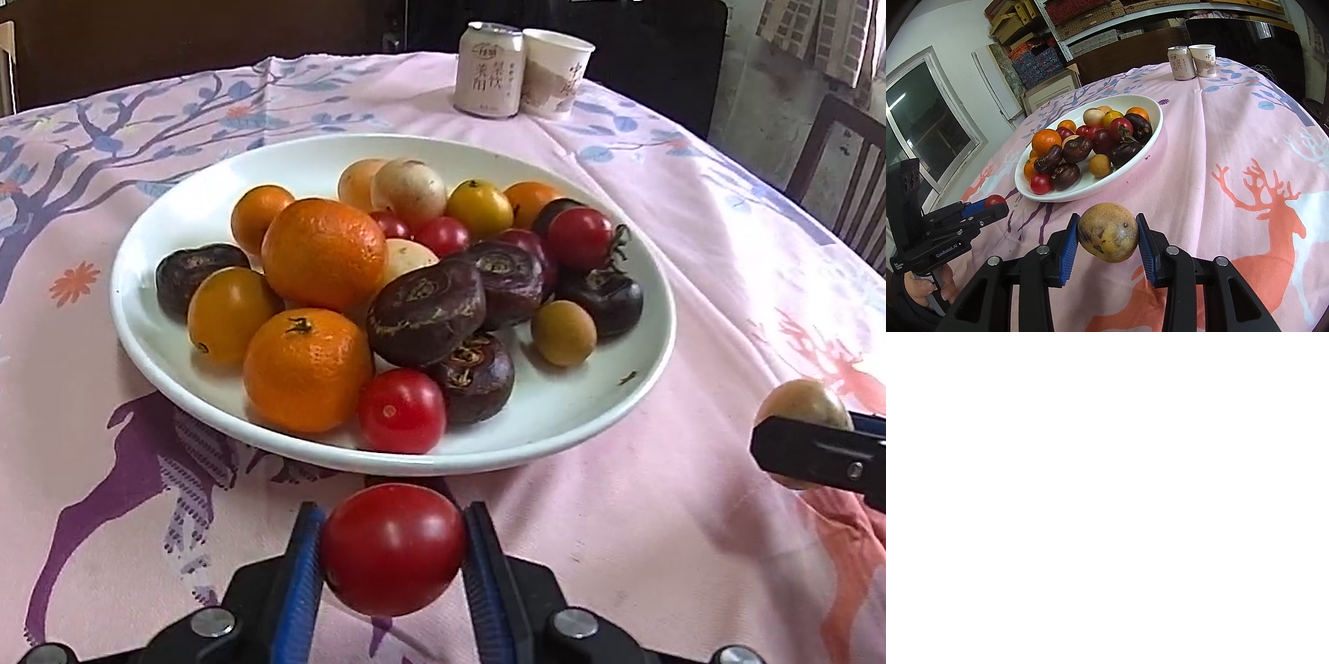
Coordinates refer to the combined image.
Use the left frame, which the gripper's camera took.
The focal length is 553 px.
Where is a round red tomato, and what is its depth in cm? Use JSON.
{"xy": [393, 549], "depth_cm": 10.4}
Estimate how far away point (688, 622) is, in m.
0.153
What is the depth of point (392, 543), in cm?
10.4
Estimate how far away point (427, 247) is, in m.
0.249
